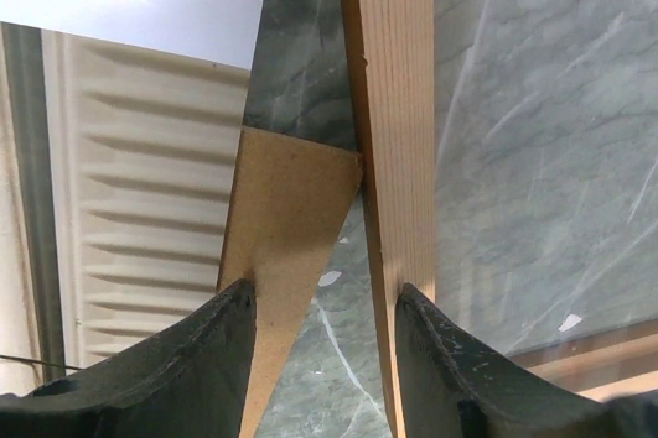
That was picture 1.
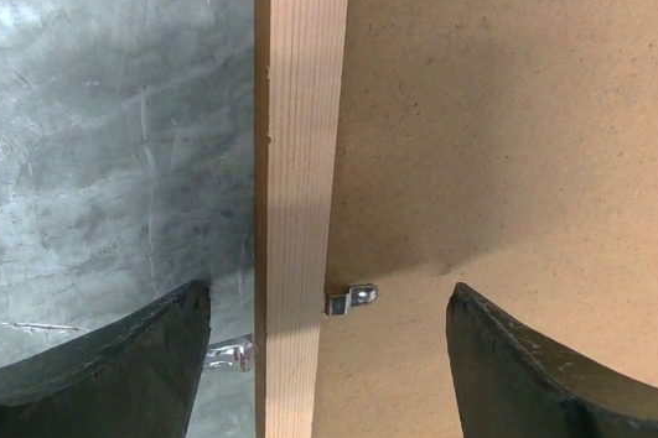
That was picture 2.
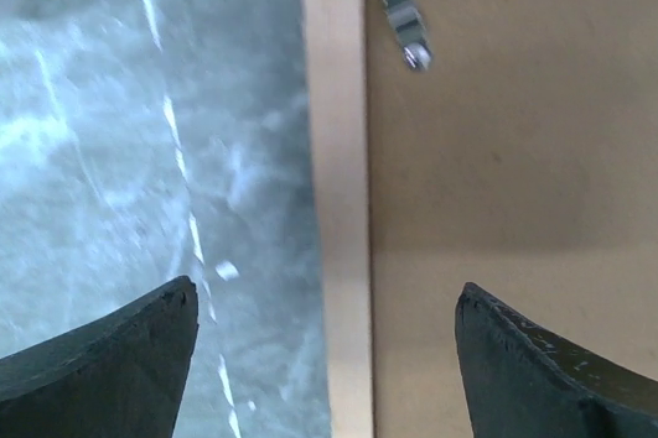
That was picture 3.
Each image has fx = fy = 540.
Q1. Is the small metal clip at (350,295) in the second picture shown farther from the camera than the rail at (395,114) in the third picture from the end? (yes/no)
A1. Yes.

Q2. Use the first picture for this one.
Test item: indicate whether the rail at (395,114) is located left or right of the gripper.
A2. Right.

